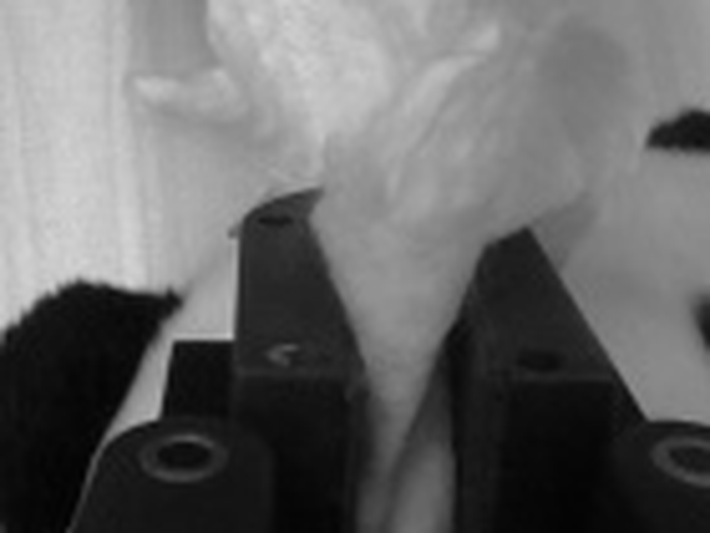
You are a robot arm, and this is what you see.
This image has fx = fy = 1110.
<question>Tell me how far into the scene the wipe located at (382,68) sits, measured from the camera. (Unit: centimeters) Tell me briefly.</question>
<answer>Close to 10.8 cm.</answer>
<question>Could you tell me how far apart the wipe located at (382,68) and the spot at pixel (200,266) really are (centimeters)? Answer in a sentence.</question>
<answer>That's roughly 11.5 cm.</answer>
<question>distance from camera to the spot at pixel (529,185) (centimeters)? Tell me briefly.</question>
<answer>Roughly 9.7 cm.</answer>
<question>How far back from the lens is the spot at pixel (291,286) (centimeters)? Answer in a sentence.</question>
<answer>I'd estimate 8.9 cm.</answer>
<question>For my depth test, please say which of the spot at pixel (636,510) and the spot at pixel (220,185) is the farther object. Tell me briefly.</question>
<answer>The spot at pixel (220,185), by depth.</answer>
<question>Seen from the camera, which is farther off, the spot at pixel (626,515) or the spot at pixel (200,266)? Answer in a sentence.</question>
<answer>The spot at pixel (200,266) is further away.</answer>
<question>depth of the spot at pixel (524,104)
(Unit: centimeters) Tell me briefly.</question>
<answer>9.6 cm.</answer>
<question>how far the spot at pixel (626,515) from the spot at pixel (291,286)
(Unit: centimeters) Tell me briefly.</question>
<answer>~3.3 cm</answer>
